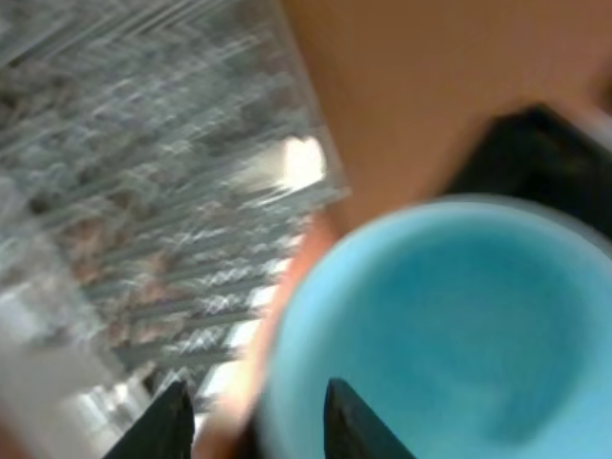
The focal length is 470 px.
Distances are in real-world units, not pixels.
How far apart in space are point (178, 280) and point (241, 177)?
16.7 cm

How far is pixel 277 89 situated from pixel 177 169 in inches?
8.91

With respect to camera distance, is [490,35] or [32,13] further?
[490,35]

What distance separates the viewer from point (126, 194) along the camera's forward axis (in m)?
0.41

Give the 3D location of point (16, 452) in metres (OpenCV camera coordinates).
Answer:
(-0.184, 0.142, 0.275)

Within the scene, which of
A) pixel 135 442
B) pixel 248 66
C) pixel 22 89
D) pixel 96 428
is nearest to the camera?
pixel 135 442

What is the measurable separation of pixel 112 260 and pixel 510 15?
1.964 feet

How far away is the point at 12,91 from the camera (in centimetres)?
32.3

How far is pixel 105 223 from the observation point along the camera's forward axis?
37.7cm

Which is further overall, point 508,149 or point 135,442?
point 508,149

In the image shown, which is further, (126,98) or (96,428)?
(126,98)

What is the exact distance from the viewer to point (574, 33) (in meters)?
0.64

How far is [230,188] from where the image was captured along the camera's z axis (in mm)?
556

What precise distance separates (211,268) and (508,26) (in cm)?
51.6

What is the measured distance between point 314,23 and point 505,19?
0.26 meters

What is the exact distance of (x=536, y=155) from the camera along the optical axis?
178 mm

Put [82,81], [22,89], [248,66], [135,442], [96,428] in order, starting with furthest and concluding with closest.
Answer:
[248,66]
[82,81]
[22,89]
[96,428]
[135,442]

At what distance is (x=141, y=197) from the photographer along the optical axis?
1.391ft

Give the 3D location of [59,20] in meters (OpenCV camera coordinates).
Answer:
(-0.209, -0.177, 0.378)

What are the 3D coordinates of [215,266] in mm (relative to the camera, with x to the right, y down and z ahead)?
(-97, 39, 488)

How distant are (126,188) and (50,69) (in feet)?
0.37

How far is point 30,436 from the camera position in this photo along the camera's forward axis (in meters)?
0.28

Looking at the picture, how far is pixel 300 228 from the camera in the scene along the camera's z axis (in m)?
0.61
